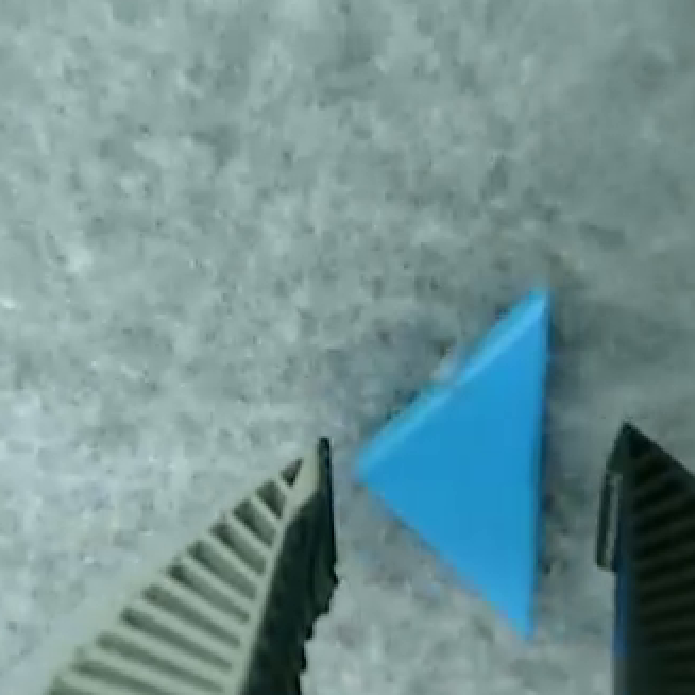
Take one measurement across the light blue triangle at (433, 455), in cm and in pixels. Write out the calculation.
Actual size: about 2.4 cm
Edge pixels: (363, 452), (543, 461)
Size in the image = sqrt((543 - 363)^2 + (461 - 452)^2) = 180 px
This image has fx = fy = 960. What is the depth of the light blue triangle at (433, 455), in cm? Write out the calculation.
Distance = focal length * actual size / size in the image = 960 * 2.4 / 180 = 12.8 cm
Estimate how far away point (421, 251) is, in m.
0.129
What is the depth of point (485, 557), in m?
0.130
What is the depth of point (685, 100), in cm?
12.6
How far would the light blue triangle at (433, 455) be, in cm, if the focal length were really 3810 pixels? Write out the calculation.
Distance = focal length * actual size / size in the image = 3810 * 2.4 / 180 = 50.8 cm
